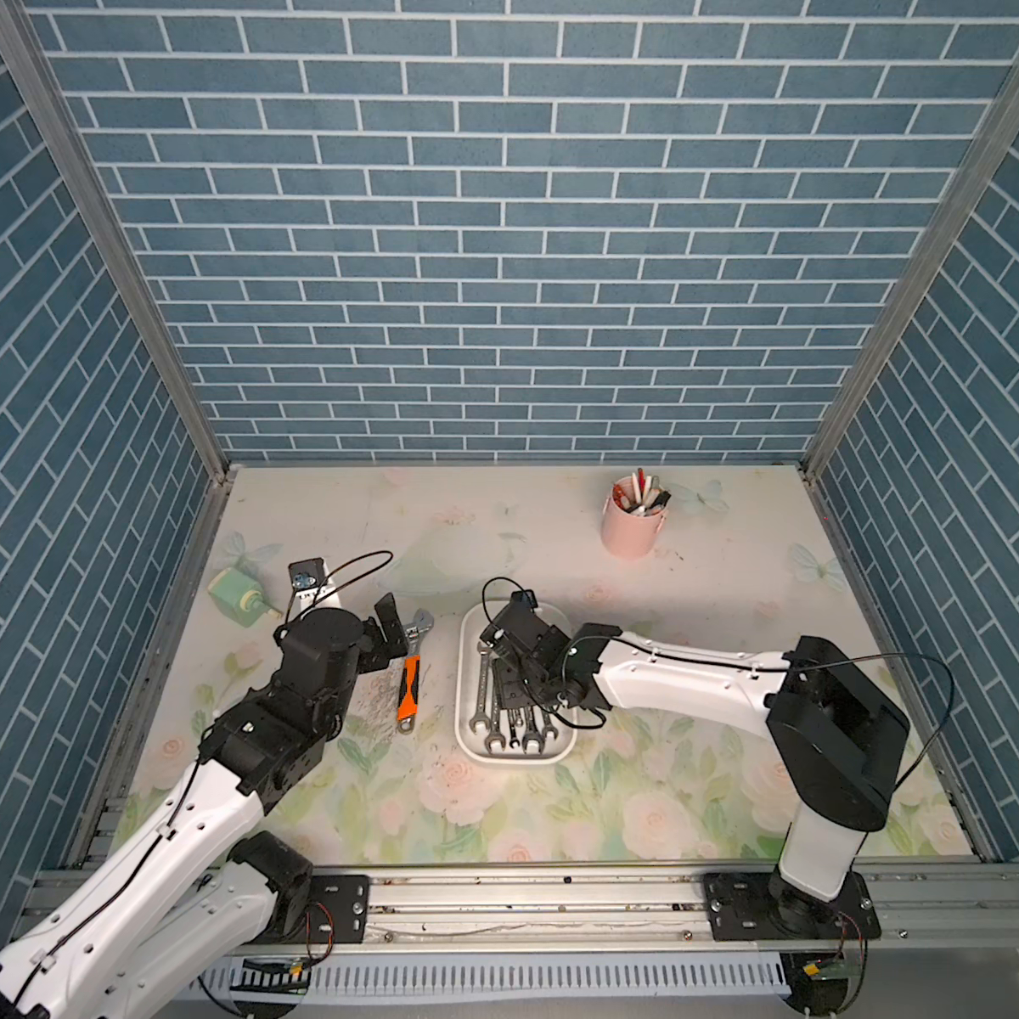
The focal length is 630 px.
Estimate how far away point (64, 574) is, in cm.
81.8
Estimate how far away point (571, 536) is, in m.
1.12
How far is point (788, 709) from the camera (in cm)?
47.4
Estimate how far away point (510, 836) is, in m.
0.81
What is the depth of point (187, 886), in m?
0.49
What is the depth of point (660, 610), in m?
1.03
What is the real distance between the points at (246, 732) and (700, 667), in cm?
39.9
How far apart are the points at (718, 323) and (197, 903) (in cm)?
104.1
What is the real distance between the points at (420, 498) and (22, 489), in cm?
61.3
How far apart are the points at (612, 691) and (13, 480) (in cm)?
71.9
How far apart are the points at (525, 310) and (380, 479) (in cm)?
42.9
